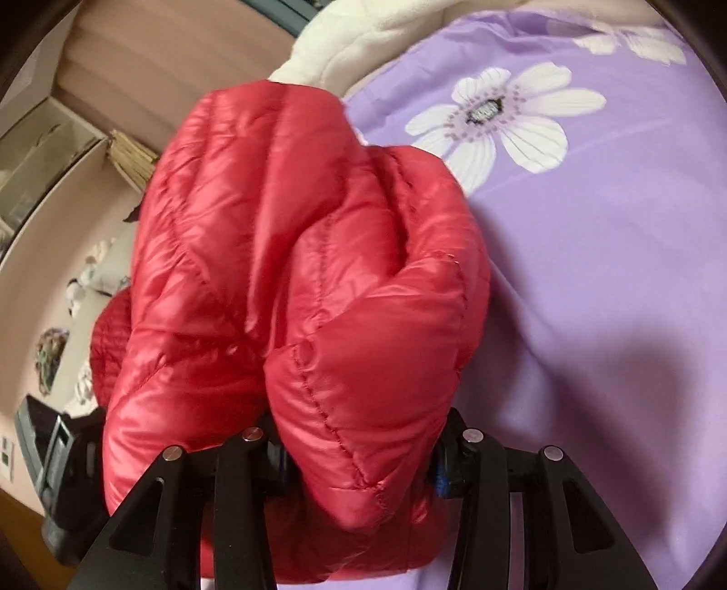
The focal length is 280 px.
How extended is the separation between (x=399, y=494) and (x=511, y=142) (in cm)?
19.3

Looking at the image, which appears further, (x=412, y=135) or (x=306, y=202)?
(x=412, y=135)

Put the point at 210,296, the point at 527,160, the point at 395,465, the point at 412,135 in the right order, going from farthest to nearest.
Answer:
the point at 412,135, the point at 527,160, the point at 210,296, the point at 395,465

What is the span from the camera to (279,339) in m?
0.10

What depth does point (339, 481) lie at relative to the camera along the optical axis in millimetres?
60

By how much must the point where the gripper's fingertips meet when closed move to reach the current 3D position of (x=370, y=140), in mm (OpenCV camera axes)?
(7, -256, 180)

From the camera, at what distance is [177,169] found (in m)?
0.11

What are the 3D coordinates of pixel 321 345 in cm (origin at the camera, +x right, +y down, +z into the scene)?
(-1.0, 0.8, 6.6)

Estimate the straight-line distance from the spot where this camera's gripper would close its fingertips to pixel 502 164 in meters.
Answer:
0.15

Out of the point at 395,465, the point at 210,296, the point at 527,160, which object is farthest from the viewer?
the point at 527,160

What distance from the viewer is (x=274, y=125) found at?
10.9cm

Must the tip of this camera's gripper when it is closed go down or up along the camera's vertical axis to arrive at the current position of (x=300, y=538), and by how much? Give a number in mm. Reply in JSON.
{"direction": "down", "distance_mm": 40}

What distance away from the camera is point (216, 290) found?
9.9 cm

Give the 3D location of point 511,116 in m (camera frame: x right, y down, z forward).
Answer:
(0.109, -0.144, 0.146)

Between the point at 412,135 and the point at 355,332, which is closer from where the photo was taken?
the point at 355,332

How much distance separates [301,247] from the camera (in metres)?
0.10

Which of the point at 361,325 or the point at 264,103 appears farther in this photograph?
the point at 264,103

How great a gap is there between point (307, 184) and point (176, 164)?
0.08 meters

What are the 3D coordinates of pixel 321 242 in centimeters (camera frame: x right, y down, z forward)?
(-1.6, -2.5, 9.7)

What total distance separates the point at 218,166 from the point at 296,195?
0.155ft

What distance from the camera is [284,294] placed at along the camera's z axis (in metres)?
0.10

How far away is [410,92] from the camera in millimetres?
280

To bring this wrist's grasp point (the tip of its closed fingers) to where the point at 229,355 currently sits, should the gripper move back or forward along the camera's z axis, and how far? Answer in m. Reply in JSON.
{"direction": "back", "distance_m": 0.030}

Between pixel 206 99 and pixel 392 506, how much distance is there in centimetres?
22.6

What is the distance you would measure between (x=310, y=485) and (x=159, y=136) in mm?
1709

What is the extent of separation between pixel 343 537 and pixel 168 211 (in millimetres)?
153

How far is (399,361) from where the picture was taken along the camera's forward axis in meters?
0.07
